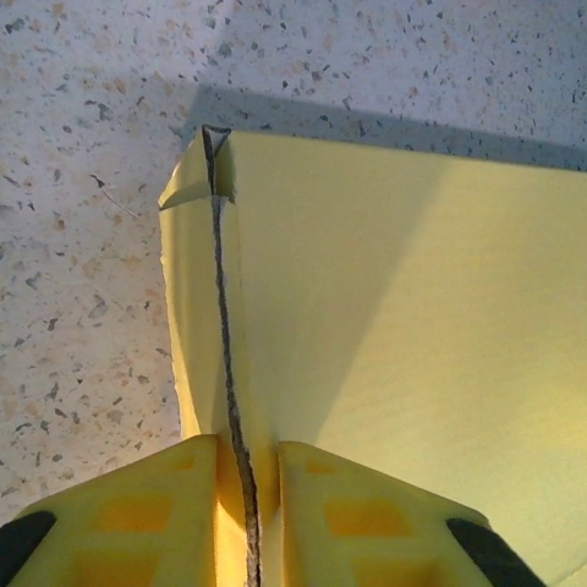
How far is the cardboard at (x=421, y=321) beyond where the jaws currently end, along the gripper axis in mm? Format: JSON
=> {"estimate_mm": 38}
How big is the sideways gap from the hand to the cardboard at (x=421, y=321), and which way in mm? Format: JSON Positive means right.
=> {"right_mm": 43}
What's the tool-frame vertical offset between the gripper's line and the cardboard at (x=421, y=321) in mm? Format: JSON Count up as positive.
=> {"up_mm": 11}
